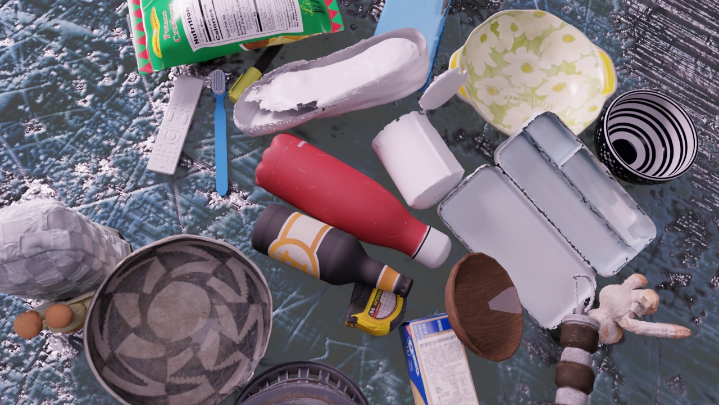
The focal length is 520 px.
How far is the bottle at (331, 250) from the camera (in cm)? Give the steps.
Opposite edges: (255, 222), (410, 290)
Physical size across the line of sight ≈ 18.8 cm
Size in the image = √((410 - 255)² + (290 - 222)²) = 169 px
Depth = focal length × physical size / size in the image = 520 × 18.8 / 169 = 57.8 cm
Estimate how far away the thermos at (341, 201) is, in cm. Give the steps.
Opposite edges: (263, 153), (448, 256)
Physical size across the line of sight ≈ 24.6 cm
Size in the image = √((448 - 263)² + (256 - 153)²) = 212 px
Depth = focal length × physical size / size in the image = 520 × 24.6 / 212 = 60.3 cm
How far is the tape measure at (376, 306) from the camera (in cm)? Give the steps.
Opposite edges: (349, 304), (403, 319)
Physical size across the line of sight ≈ 6.3 cm
Size in the image = √((403 - 349)² + (319 - 304)²) = 56 px
Depth = focal length × physical size / size in the image = 520 × 6.3 / 56 = 58.5 cm
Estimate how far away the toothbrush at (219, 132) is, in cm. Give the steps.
Opposite edges: (217, 69), (220, 196)
Physical size across the line of sight ≈ 15.7 cm
Size in the image = √((220 - 217)² + (196 - 69)²) = 127 px
Depth = focal length × physical size / size in the image = 520 × 15.7 / 127 = 64.3 cm
